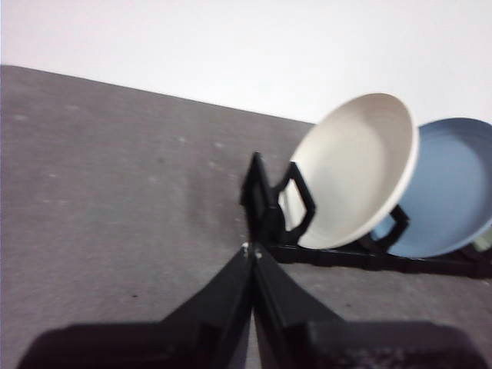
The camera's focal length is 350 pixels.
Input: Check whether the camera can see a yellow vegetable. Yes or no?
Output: No.
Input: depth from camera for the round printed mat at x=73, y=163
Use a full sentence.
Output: No round printed mat in view, so I can't say.
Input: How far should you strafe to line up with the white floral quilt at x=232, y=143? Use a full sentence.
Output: I can't find the white floral quilt in this picture.
